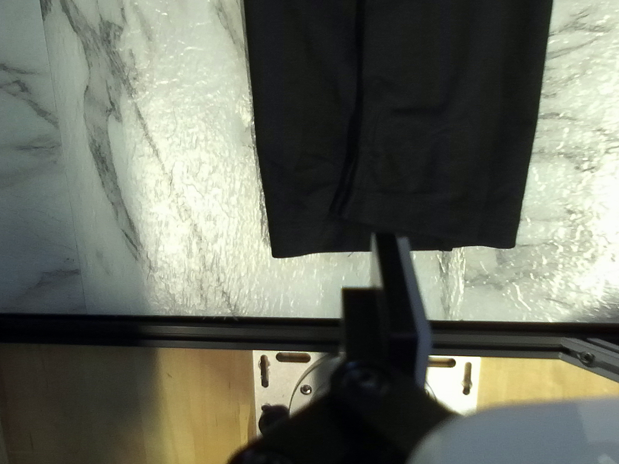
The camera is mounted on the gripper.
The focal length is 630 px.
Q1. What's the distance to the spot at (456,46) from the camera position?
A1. Looks like 17.5 inches.

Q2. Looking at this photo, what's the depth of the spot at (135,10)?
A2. Close to 18.2 inches.

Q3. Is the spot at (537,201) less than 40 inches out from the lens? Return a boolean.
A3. True

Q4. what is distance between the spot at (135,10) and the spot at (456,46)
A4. I'd say 8.8 inches.

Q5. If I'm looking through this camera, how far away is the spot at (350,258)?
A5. It's 19.7 inches away.

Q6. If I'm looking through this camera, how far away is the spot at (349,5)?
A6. The spot at (349,5) sits about 17.4 inches away.

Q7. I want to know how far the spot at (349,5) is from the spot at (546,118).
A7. Close to 6.2 inches.

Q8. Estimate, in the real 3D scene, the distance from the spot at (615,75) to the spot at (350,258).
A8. About 8.8 inches apart.

